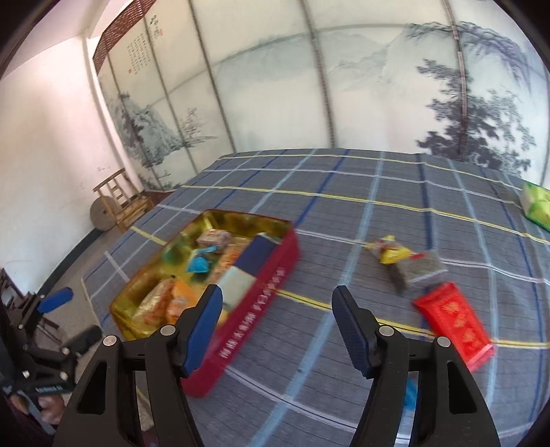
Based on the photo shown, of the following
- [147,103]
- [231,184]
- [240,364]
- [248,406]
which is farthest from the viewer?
[147,103]

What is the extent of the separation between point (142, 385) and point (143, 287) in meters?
0.150

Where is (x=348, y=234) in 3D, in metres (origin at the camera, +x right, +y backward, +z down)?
(0.107, -0.301, 0.002)

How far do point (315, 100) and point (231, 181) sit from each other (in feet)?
1.467

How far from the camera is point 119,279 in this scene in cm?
32.9

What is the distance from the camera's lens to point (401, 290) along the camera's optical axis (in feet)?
0.665

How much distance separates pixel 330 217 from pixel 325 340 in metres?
0.207

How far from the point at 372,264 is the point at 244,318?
0.550 feet

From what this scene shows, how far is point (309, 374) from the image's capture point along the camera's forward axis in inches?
6.50

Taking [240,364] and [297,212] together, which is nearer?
[240,364]

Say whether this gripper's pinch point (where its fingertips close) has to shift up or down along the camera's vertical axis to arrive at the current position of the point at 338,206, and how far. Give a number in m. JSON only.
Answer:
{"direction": "up", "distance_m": 0.085}

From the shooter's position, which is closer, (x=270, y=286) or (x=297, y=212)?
(x=270, y=286)

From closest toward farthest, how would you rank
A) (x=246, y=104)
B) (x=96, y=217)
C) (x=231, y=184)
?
(x=231, y=184), (x=246, y=104), (x=96, y=217)

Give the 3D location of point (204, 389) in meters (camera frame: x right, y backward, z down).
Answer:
(-0.071, -0.159, 0.154)

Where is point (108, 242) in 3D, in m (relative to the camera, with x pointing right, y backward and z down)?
(-2.036, -1.995, 0.105)

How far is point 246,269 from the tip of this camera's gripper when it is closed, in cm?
13.1

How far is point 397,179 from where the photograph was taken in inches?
15.44

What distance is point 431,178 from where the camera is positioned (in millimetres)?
366

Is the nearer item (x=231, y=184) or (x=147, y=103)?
(x=231, y=184)

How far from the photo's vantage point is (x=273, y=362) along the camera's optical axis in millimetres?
183

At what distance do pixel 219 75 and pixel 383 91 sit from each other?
70.2 cm

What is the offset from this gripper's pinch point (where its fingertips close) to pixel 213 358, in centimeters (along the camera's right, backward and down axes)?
(-5.9, -3.9, 8.1)

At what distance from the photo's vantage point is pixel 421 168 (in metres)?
0.409

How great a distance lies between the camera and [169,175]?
150.5 centimetres

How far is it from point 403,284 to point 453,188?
0.308m

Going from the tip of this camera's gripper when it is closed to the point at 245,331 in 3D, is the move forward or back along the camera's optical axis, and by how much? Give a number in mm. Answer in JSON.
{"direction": "forward", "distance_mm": 75}

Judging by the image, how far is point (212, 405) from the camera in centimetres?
15.1
